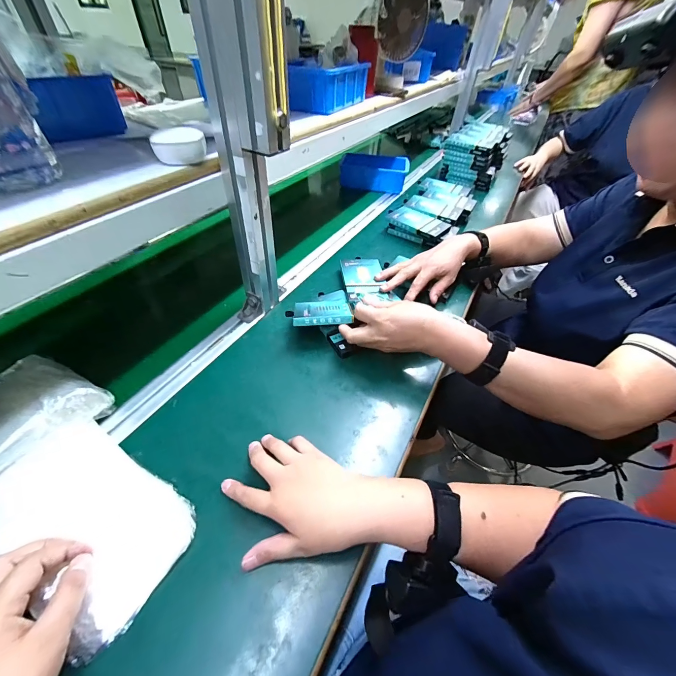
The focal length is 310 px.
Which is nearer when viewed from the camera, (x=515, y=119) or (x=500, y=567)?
(x=500, y=567)

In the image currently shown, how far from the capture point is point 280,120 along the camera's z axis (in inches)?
12.67

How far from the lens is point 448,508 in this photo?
26.6 cm

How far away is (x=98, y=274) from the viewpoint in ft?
1.925

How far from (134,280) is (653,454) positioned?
187.1 centimetres

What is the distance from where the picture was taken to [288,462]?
309 mm

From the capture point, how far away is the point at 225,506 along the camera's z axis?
318 millimetres

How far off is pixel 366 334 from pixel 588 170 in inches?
56.35

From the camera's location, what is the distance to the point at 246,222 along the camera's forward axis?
41.6 cm

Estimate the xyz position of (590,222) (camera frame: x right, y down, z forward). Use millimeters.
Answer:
(497, -228, 601)

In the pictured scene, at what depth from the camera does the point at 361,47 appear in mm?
684

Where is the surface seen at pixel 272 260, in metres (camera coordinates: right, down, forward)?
(-0.104, -0.124, 0.486)

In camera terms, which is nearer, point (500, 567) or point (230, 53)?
point (500, 567)

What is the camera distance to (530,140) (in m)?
1.820

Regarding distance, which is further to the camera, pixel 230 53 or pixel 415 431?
pixel 415 431

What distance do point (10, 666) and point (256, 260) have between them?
42.4 centimetres

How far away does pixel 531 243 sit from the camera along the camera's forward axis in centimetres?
64.8

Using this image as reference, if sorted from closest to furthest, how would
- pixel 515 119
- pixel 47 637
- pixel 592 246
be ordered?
pixel 47 637 < pixel 592 246 < pixel 515 119

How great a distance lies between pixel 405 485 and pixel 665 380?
1.072 ft

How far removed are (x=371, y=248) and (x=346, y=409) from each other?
0.430 metres

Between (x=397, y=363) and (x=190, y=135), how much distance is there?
389mm

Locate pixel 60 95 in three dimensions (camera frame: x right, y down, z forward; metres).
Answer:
(-0.339, -0.296, 0.373)

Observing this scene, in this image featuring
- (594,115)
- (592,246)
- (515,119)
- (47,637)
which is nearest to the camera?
(47,637)
